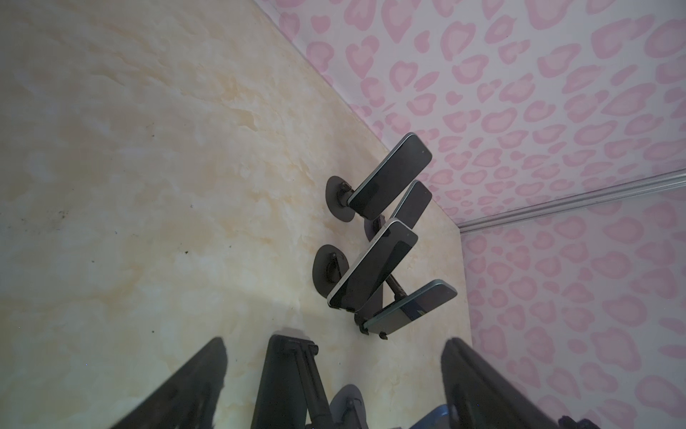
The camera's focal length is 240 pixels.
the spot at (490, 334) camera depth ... 30.7 inches.
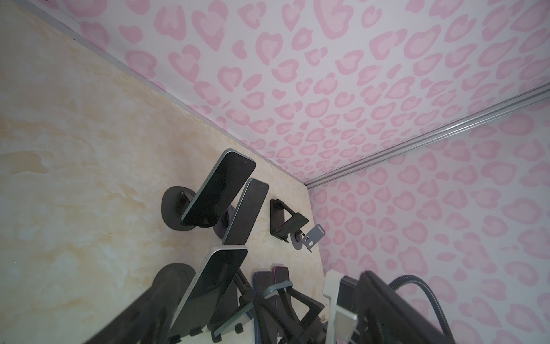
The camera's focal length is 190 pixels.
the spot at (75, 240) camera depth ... 9.7 inches.
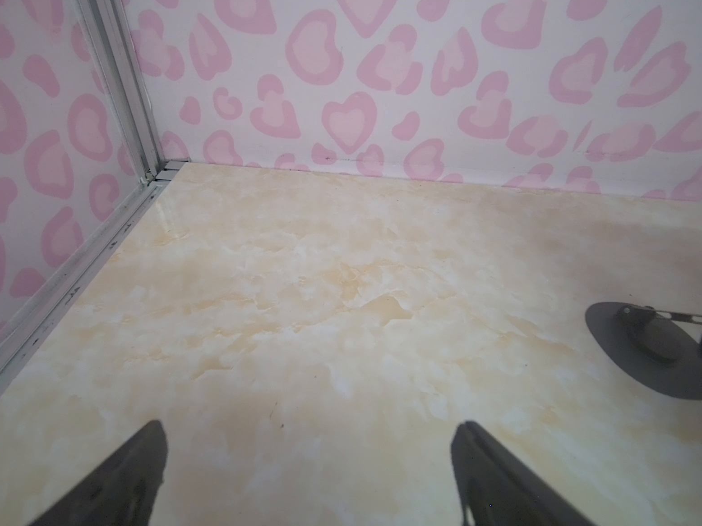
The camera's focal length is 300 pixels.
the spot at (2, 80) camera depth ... 9.0 inches.
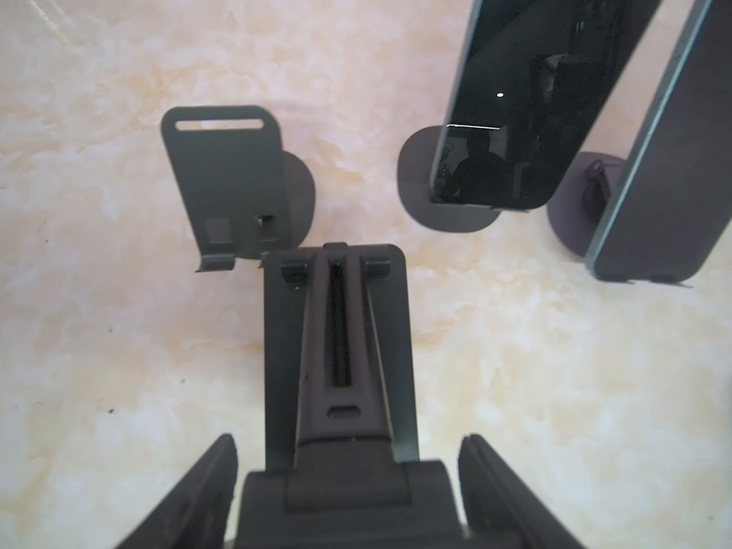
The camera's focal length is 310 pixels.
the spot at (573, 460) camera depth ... 8.0 inches.
